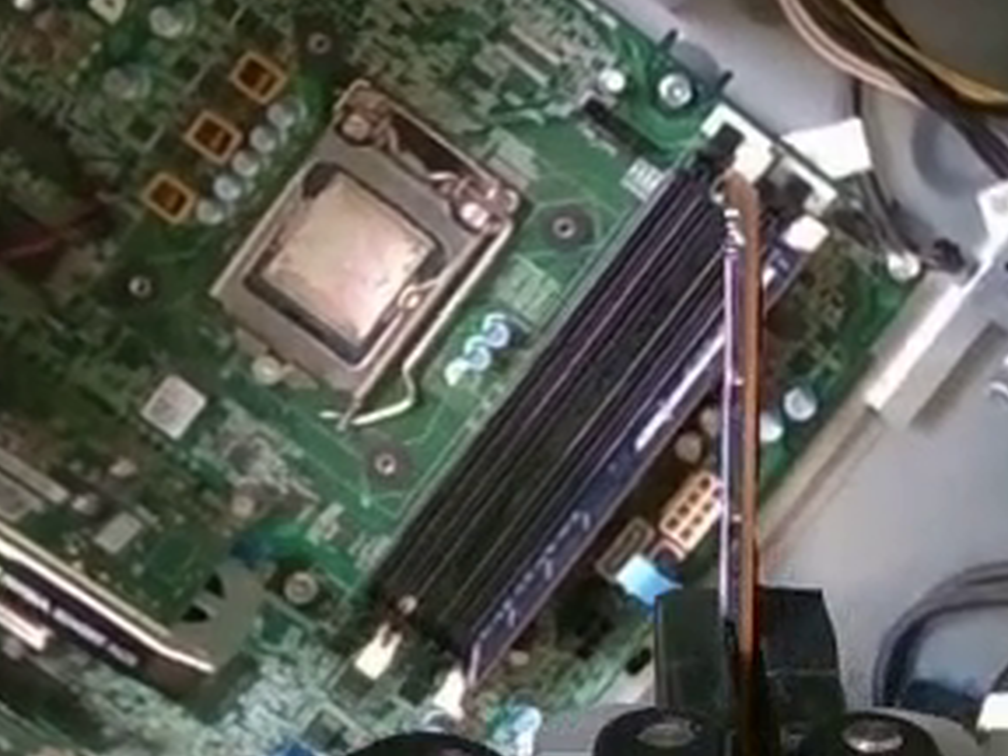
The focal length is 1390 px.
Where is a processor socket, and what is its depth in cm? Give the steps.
Position in the image: (390, 222)
Edges: (289, 363), (442, 142)
Apparent size = sqrt((442 - 289)**2 + (363 - 142)**2) = 269 px
Actual size ~ 6.7 cm
Distance from the camera = focal length * actual size / apparent size = 1390 * 6.7 / 269 = 34.6 cm
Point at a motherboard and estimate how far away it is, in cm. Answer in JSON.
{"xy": [218, 393], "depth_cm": 34.6}
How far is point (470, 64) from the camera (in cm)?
34.1
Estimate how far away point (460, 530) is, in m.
0.346
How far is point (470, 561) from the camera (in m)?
0.346
